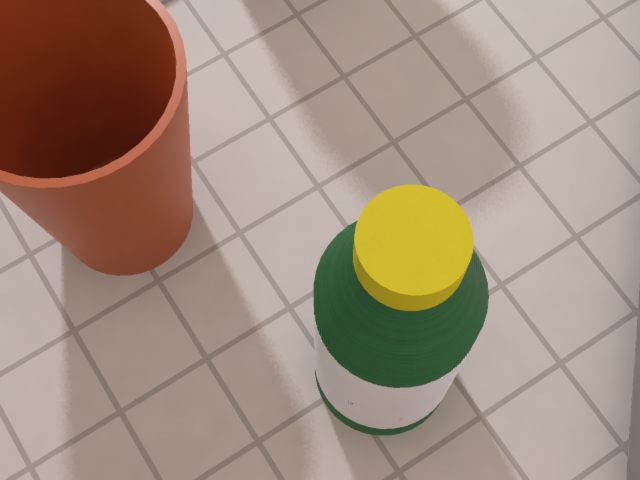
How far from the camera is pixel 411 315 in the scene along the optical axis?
0.25 metres

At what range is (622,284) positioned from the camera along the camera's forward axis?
38.2cm

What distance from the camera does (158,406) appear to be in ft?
1.19

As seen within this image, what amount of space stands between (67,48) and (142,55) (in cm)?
2.7

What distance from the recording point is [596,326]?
37.5 centimetres

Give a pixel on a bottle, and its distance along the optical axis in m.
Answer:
(396, 310), 0.252 m

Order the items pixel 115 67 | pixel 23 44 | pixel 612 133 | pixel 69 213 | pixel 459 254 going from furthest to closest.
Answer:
pixel 612 133 → pixel 115 67 → pixel 23 44 → pixel 69 213 → pixel 459 254

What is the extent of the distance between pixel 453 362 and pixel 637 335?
11.9 cm

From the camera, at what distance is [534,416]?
363 millimetres

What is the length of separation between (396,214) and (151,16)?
0.12 meters

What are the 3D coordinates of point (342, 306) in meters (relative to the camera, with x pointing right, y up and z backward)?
(0.006, -0.018, -0.265)

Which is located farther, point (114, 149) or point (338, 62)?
point (338, 62)

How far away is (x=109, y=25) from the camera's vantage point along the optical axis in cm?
32.3

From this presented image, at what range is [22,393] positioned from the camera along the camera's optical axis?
0.37 metres

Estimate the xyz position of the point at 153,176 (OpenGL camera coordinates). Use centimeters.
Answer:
(-5.2, 2.0, -30.2)

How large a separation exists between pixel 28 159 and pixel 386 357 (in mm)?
165

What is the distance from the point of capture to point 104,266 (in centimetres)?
36.9

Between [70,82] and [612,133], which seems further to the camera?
[612,133]
